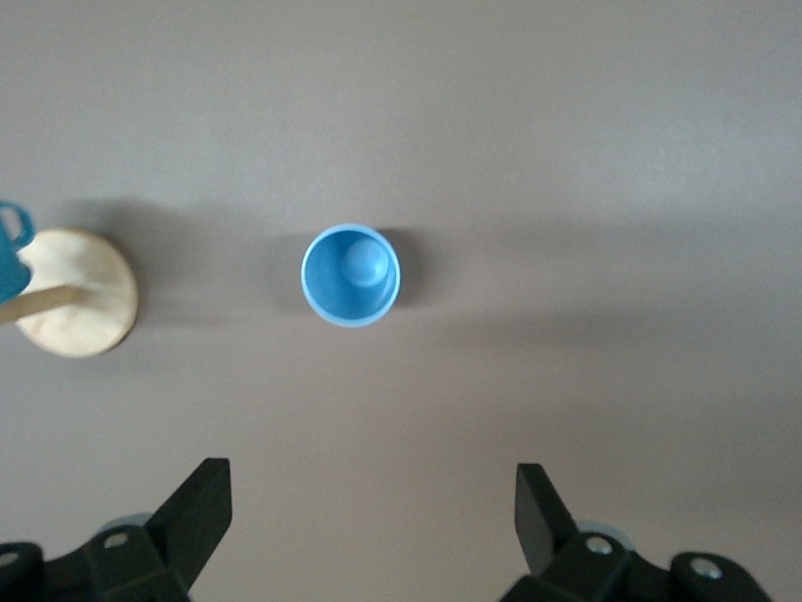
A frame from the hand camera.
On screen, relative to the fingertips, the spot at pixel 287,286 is higher.
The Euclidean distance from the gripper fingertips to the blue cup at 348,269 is 13.2 in.
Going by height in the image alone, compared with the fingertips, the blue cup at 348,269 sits higher.
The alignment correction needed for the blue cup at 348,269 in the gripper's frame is 1.8 in to the left and 2.8 in up.
